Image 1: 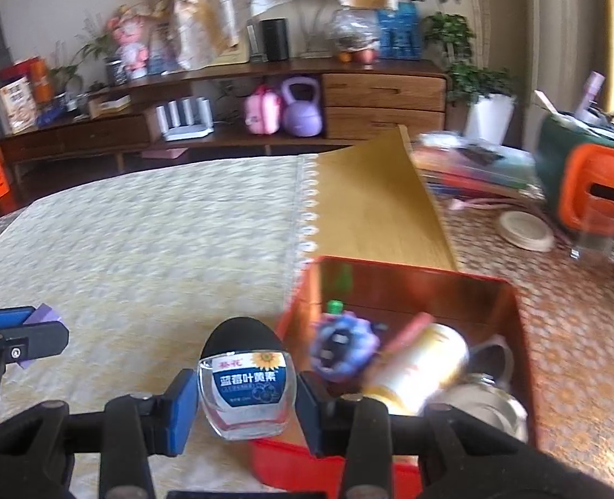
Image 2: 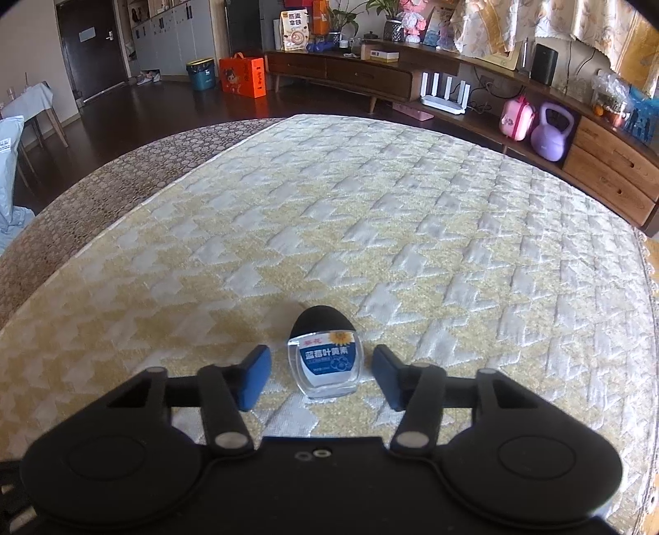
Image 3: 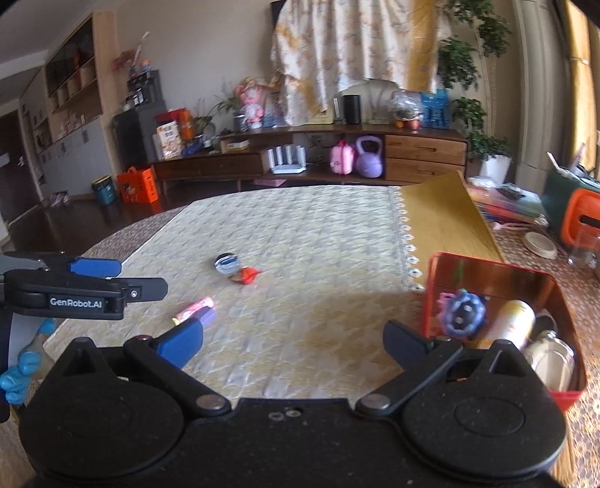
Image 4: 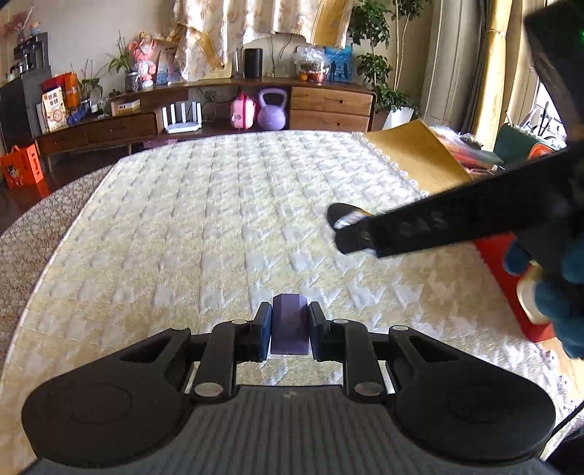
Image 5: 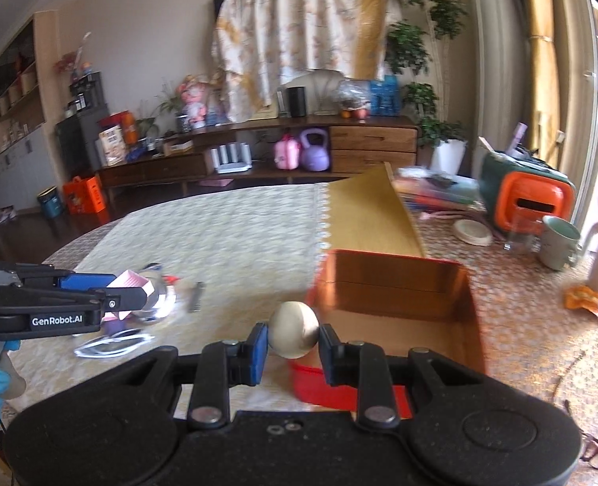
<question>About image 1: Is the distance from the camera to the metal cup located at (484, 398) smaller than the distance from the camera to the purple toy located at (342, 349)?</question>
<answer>yep</answer>
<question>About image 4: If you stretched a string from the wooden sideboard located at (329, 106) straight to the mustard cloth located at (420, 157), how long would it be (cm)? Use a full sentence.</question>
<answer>A string stretched from the wooden sideboard located at (329, 106) to the mustard cloth located at (420, 157) would measure 112.8 centimetres.</answer>
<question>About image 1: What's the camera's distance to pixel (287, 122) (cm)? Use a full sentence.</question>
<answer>Looking through the camera, pixel (287, 122) is about 172.2 centimetres away.</answer>
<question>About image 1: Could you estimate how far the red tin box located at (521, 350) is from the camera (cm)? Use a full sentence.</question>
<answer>The scene depth at the red tin box located at (521, 350) is 26.2 centimetres.</answer>
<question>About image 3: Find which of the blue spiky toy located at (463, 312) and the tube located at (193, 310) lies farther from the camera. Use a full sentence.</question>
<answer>From the camera's viewpoint, the farther of the blue spiky toy located at (463, 312) and the tube located at (193, 310) is the tube.</answer>
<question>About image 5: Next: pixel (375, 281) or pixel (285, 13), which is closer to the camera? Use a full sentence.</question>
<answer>Of pixel (375, 281) and pixel (285, 13), the shallower in depth is pixel (375, 281).</answer>
